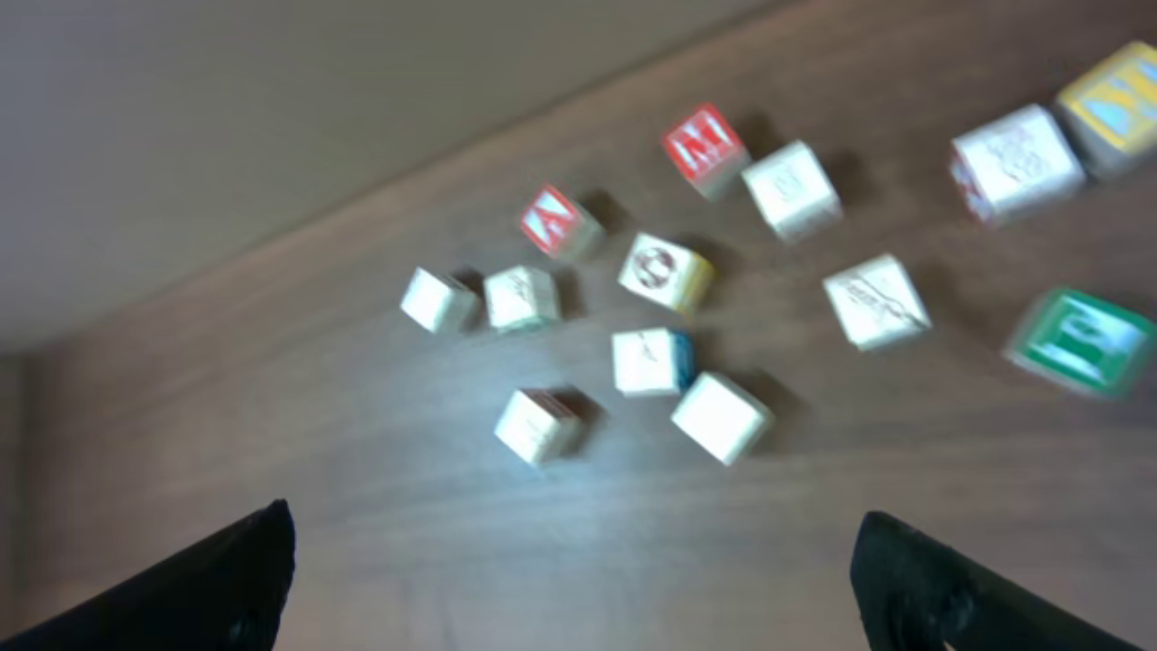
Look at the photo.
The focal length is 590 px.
### Give the depth of the red-faced cube at (709, 154) relative to the camera.
Looks like 289 mm.

### Across, is the red-faced cube at (709, 154) bigger than 60 mm?
Nope.

### camera to the whitish cube at (720, 416) distance pls
273 mm from the camera.

